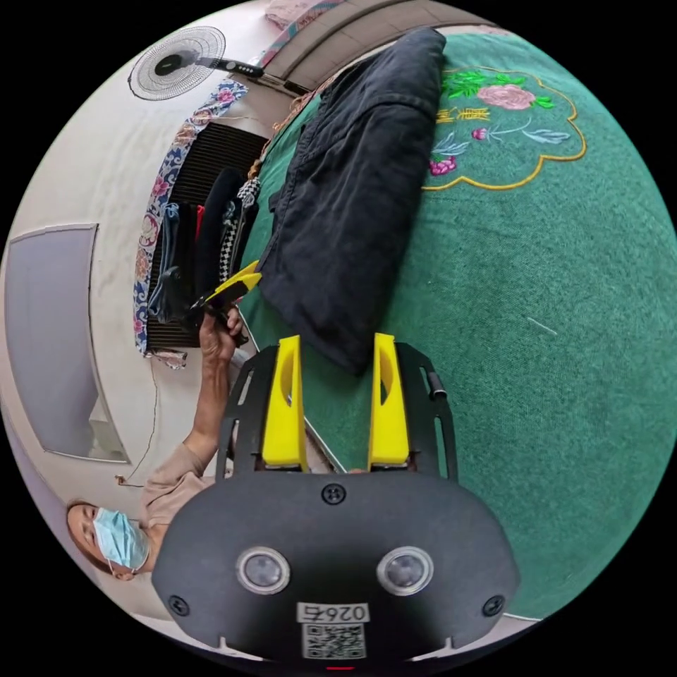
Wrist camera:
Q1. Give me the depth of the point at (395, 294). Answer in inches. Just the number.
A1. 12.7

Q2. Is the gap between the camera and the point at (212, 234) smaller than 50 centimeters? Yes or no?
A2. No

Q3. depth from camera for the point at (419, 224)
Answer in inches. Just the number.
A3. 11.1

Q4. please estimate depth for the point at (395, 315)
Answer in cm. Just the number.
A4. 32.4

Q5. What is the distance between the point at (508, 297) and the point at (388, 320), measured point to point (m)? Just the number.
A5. 0.194

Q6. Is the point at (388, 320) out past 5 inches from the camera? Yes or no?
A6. Yes

